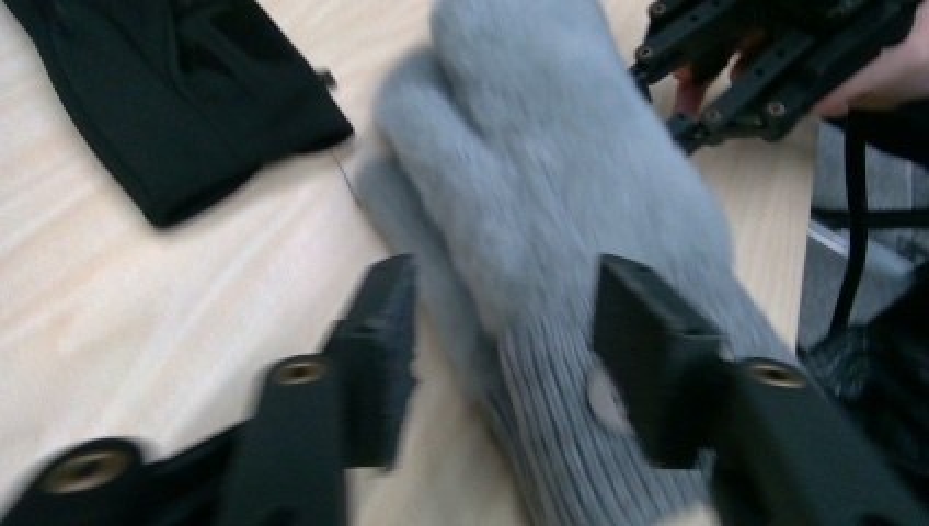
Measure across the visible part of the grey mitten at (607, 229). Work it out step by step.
True span ≈ 10.3 cm
Edges: (440, 320), (699, 181)
Span in pixels = sqrt((699 - 440)^2 + (320 - 181)^2) = 294 px
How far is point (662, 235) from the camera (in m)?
0.14
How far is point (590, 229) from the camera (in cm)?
13.3
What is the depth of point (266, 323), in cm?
17.4
